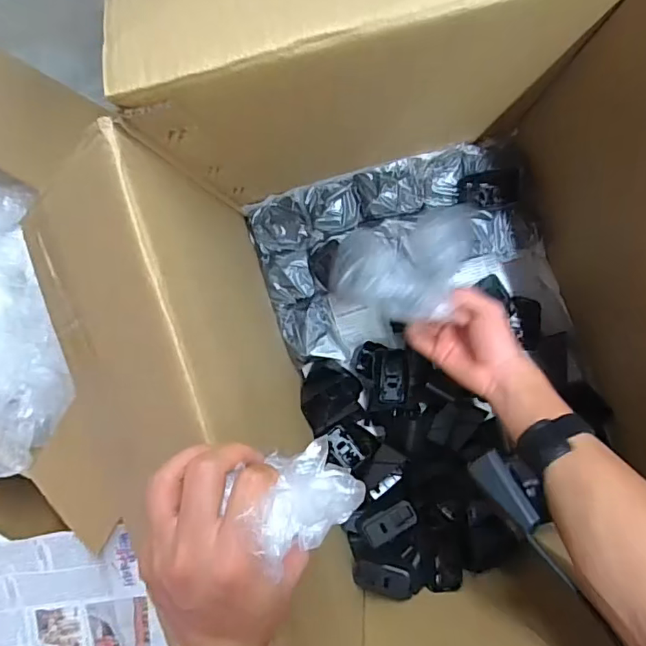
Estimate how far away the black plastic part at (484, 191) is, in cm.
63.3
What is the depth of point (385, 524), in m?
0.637
